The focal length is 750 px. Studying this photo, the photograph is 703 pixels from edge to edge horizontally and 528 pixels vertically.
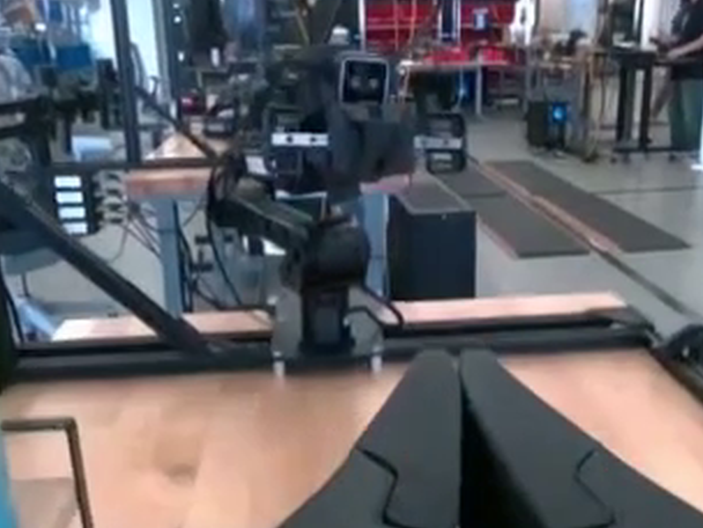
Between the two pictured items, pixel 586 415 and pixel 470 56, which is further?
pixel 470 56

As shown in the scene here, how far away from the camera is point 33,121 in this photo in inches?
82.22

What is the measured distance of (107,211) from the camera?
2185 mm

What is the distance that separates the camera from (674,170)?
5489mm

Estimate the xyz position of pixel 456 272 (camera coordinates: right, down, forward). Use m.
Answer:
(0.370, 0.028, 2.652)

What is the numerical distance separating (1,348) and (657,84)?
5907 mm

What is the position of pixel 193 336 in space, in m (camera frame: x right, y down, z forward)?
(-0.176, 0.081, 0.853)

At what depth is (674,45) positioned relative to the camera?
5.146 m

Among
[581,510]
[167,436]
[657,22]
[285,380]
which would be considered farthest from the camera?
[657,22]

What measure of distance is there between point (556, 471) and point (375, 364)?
77.0 centimetres

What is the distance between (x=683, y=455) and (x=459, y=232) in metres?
1.993

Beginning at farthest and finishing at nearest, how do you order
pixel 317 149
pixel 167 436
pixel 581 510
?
pixel 167 436
pixel 317 149
pixel 581 510

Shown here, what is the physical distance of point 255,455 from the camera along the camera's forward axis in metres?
0.674

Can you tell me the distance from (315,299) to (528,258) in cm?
326.3

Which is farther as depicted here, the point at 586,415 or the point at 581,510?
the point at 586,415

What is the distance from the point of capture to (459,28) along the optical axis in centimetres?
543.3

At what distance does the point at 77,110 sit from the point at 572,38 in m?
4.178

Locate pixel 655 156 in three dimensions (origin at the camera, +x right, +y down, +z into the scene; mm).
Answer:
(2383, -843, 5840)

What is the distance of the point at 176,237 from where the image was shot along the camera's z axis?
6.945 ft

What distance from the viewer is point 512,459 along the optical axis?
75 mm

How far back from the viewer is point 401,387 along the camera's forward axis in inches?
3.77

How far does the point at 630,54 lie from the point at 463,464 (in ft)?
18.884

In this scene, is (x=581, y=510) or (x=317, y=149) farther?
(x=317, y=149)
